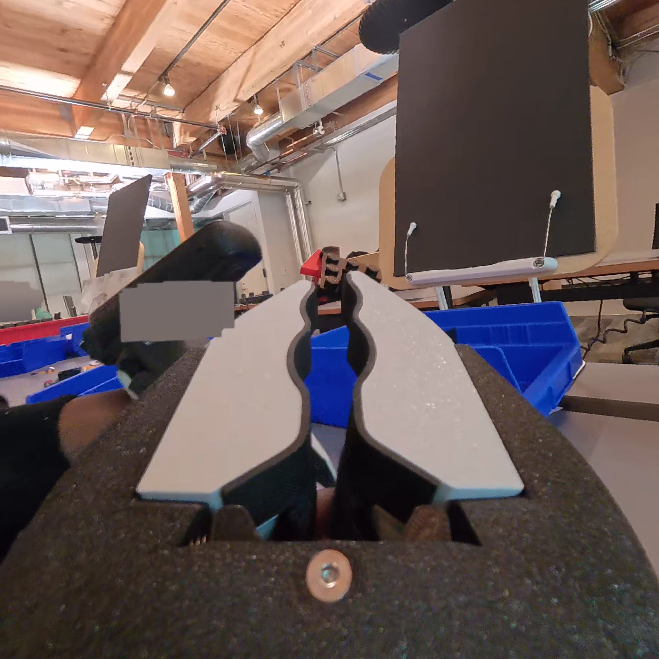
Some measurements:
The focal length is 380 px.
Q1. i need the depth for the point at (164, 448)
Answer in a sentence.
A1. Along the camera's viewing axis, the point at (164, 448) is 7.2 cm out.

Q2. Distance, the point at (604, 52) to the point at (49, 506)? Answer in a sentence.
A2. The distance from the point at (604, 52) to the point at (49, 506) is 627.0 cm.

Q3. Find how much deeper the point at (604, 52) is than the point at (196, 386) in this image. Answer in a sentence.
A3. The depth of the point at (604, 52) exceeds that of the point at (196, 386) by 418.2 cm.

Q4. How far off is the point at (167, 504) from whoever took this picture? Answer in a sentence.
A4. The point at (167, 504) lies at roughly 6.4 cm from the camera.

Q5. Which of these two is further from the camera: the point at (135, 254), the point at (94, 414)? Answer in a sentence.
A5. Of the point at (135, 254) and the point at (94, 414), the one with the larger depth is the point at (135, 254).

